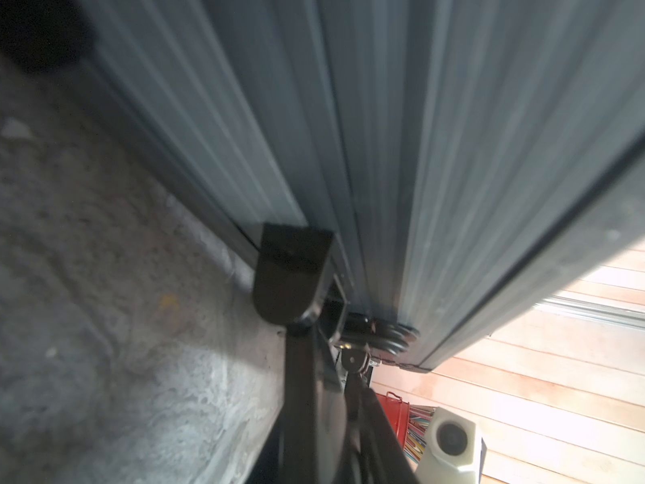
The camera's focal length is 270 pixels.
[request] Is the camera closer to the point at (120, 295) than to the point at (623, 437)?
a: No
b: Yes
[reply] b: Yes
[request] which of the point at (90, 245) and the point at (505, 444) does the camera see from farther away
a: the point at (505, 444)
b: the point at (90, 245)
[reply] a: the point at (505, 444)
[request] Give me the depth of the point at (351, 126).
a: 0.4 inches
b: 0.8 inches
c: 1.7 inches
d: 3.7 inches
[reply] c: 1.7 inches
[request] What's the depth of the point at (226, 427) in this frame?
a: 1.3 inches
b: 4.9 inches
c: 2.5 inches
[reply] b: 4.9 inches
